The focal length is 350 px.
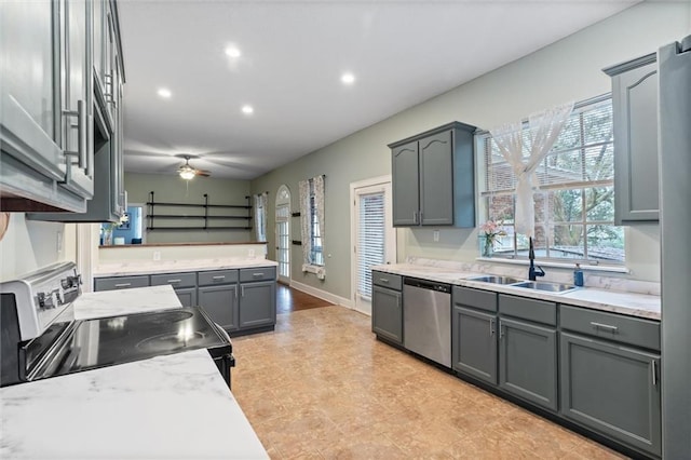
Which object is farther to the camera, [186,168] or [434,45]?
[186,168]

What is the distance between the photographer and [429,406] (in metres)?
2.69

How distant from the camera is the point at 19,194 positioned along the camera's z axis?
0.53 meters

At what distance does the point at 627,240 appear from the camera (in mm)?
2580

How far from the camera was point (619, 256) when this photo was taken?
8.86ft

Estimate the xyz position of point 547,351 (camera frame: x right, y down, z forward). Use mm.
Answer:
(1411, 847, 2434)

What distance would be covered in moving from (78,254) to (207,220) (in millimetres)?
6954

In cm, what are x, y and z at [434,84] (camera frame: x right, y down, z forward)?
(100, -163, 391)

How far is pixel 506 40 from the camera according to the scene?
3.04 m

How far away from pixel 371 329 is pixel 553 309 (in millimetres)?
2331

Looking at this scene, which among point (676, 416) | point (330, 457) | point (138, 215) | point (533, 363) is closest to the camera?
point (676, 416)

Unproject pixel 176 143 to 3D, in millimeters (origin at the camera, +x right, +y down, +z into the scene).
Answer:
(-3044, -1566, 6289)

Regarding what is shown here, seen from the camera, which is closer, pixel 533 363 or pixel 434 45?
pixel 533 363

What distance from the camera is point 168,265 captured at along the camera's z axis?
168 inches

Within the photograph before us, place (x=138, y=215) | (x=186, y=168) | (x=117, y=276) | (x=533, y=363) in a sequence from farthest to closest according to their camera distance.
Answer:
1. (x=138, y=215)
2. (x=186, y=168)
3. (x=117, y=276)
4. (x=533, y=363)

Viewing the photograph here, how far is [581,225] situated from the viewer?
9.68ft

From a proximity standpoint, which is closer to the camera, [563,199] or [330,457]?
[330,457]

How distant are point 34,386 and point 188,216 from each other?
9.28 metres

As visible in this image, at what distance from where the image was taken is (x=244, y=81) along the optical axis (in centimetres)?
379

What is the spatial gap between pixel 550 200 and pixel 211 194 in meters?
8.83

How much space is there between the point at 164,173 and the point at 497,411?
919 cm

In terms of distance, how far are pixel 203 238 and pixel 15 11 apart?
10.1 metres

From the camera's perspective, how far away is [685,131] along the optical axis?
1468mm
